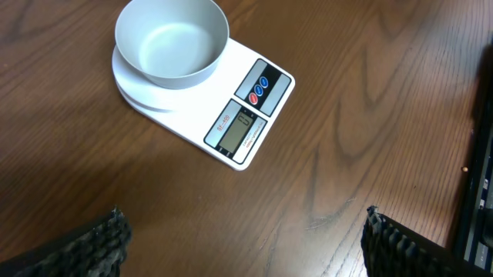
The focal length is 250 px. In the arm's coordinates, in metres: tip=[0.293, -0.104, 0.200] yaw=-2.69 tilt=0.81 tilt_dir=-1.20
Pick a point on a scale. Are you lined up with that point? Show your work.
Scale: at (219, 112)
Going straight down, the gripper lands at: (231, 229)
Error right in the image ≈ -0.020 m
Error up in the image ≈ 0.136 m
Image right, in the arm's axes = (cos(yaw), sin(yaw)) = (cos(-2.69), sin(-2.69)) = (-0.900, -0.436)
Image up, in the arm's axes = (-sin(yaw), cos(yaw)) = (0.436, -0.900)
Move = error right × image right + error up × image up = -0.020 × (-0.900, -0.436) + 0.136 × (0.436, -0.900) = (0.077, -0.114) m
New position = tip + move = (0.293, -0.104) + (0.077, -0.114) = (0.370, -0.218) m
Distance to move = √(0.077² + (-0.114)²) = 0.138 m
Lined up (within 0.02 m)? 0.138 ≥ 0.02, so no
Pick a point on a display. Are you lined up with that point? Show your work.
Display: at (235, 134)
Going straight down, the gripper lands at: (231, 229)
Error right in the image ≈ 0.000 m
Error up in the image ≈ 0.110 m
Image right, in the arm's axes = (cos(yaw), sin(yaw)) = (cos(-2.69), sin(-2.69)) = (-0.900, -0.436)
Image up, in the arm's axes = (-sin(yaw), cos(yaw)) = (0.436, -0.900)
Move = error right × image right + error up × image up = 0.000 × (-0.900, -0.436) + 0.110 × (0.436, -0.900) = (0.048, -0.099) m
New position = tip + move = (0.293, -0.104) + (0.048, -0.099) = (0.341, -0.203) m
Distance to move = √(0.048² + (-0.099)²) = 0.110 m
Lined up (within 0.02 m)? 0.110 ≥ 0.02, so no
